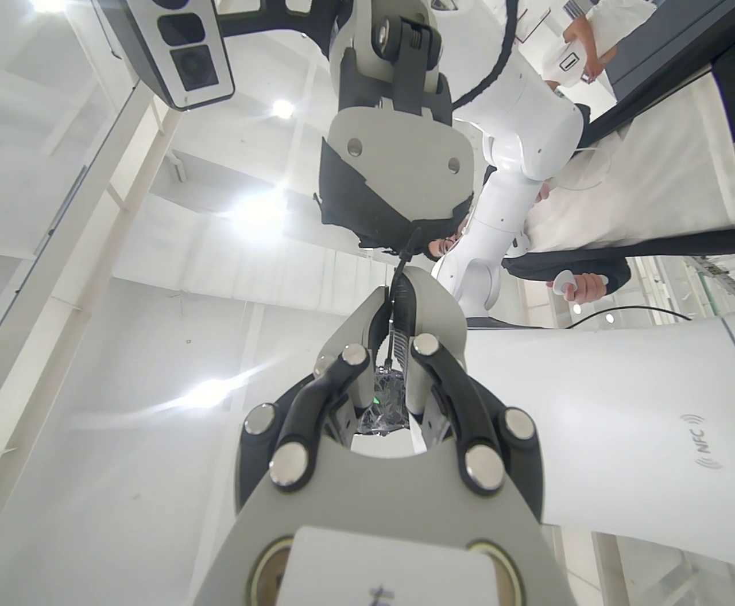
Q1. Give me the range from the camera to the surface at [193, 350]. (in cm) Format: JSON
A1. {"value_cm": 406.7}

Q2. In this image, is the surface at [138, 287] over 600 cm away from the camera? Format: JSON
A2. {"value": false}

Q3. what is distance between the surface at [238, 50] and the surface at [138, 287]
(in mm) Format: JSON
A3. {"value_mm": 4566}

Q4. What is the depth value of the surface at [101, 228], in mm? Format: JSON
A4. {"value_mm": 3869}

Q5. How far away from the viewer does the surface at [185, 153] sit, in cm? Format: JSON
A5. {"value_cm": 459.3}

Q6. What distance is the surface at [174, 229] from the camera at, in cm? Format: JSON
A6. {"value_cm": 435.4}

